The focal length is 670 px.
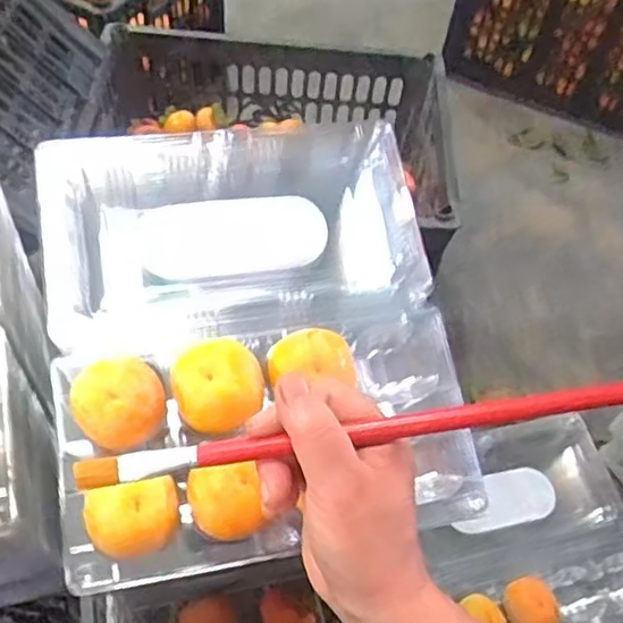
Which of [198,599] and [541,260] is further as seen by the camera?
[541,260]

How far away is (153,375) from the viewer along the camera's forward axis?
40.0cm

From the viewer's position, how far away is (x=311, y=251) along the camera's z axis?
50.5 centimetres

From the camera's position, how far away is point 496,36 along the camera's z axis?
4.310 ft

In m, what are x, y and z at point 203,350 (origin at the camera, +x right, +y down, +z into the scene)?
(-0.066, 0.024, 0.409)

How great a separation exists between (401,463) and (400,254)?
212mm

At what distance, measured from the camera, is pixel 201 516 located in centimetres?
38.2

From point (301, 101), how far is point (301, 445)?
835mm

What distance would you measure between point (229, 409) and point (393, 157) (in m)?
0.230

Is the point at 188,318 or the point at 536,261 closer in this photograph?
the point at 188,318

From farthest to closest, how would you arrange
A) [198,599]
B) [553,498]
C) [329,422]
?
[553,498], [198,599], [329,422]

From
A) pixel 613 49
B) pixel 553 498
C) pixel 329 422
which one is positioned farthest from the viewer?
pixel 613 49

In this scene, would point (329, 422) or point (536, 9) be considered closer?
point (329, 422)

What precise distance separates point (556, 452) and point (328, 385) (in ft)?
1.931

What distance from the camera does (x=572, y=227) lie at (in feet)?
3.964

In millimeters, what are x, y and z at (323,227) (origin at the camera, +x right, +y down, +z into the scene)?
(9, -62, 501)

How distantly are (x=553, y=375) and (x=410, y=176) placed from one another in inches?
14.48

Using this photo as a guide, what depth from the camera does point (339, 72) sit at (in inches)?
39.35

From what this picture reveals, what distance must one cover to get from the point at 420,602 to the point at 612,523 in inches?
21.77

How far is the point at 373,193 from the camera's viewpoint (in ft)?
1.645

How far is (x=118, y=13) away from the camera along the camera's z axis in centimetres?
100.4

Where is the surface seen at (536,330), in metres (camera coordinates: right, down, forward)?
(0.346, 0.030, 1.048)

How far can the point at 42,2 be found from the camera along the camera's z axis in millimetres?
820
